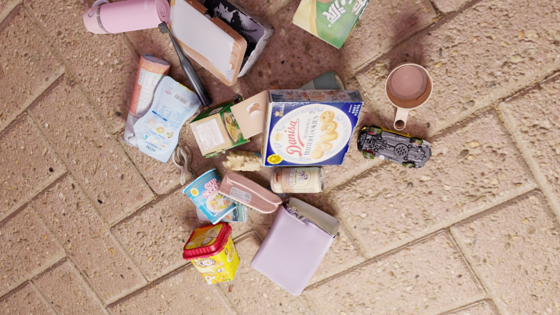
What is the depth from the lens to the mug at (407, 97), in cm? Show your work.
Edge pixels: (402, 64), (402, 130)
Real size parallel to the image plane: about 12.9 cm
Size in pixels = 130 - 64 = 66 px
Focal length: about 400 px
Distance = focal length * real size / size in pixels = 400 * 12.9 / 66 = 78.2 cm
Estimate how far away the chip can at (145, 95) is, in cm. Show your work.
Edge pixels: (156, 56), (129, 144)
Real size parallel to the image plane: about 22.0 cm
Size in pixels = sqrt((156 - 129)^2 + (144 - 56)^2) = 92 px
Distance = focal length * real size / size in pixels = 400 * 22.0 / 92 = 95.7 cm
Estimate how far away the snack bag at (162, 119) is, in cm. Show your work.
Edge pixels: (184, 86), (144, 153)
Real size parallel to the image plane: about 18.4 cm
Size in pixels = sqrt((184 - 144)^2 + (153 - 86)^2) = 78 px
Distance = focal length * real size / size in pixels = 400 * 18.4 / 78 = 94.4 cm
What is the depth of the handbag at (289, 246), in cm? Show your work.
Edge pixels: (314, 206), (274, 282)
Real size parallel to the image plane: about 20.4 cm
Size in pixels = sqrt((314 - 274)^2 + (282 - 206)^2) = 86 px
Distance = focal length * real size / size in pixels = 400 * 20.4 / 86 = 94.9 cm
